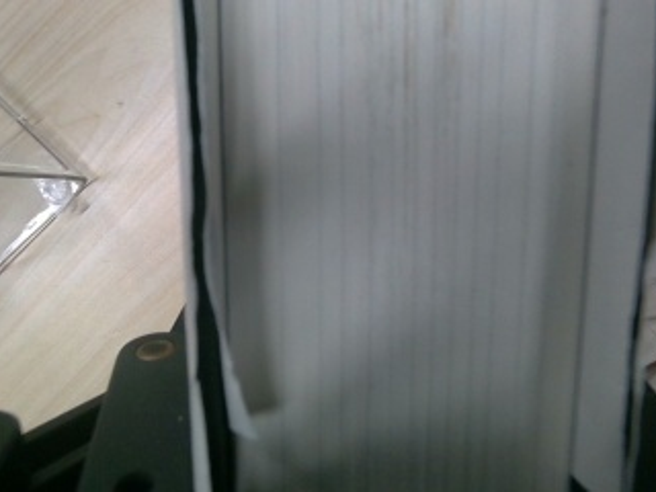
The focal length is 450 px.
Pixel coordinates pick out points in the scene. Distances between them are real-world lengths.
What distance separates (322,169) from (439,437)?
0.130ft

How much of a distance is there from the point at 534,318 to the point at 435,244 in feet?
0.054

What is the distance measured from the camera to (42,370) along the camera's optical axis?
0.254 meters

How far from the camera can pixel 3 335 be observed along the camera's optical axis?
0.814 feet

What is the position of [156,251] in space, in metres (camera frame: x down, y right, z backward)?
(0.003, -0.102, -0.256)

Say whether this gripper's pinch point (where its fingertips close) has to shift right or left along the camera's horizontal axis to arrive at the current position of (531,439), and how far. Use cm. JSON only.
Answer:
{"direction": "right", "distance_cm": 2.5}

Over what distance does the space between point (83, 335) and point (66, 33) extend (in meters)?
0.173

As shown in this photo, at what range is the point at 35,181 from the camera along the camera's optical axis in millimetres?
242

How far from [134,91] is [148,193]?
0.058 m

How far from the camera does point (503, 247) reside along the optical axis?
0.058 m

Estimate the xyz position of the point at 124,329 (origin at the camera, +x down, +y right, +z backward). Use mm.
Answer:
(50, -123, -259)

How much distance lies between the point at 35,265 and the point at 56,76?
109 mm

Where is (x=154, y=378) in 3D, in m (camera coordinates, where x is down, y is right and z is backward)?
(0.021, -0.028, -0.069)

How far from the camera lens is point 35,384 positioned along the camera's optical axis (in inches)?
10.01

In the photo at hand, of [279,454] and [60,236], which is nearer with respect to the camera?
[279,454]

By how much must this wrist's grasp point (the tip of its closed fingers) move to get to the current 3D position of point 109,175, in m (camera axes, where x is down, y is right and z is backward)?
(-0.047, -0.129, -0.135)

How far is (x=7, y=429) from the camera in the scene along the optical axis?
0.058m

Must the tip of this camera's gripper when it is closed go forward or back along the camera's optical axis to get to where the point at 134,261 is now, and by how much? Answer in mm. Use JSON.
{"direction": "forward", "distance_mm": 142}

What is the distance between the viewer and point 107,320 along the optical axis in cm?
25.7

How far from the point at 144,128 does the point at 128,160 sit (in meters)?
0.021

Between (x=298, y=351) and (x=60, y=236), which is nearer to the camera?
(x=298, y=351)

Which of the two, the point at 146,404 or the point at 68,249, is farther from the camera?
the point at 68,249

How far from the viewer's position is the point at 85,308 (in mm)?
254

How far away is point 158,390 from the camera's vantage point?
6.6 cm

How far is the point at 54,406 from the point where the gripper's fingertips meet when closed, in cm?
24.1
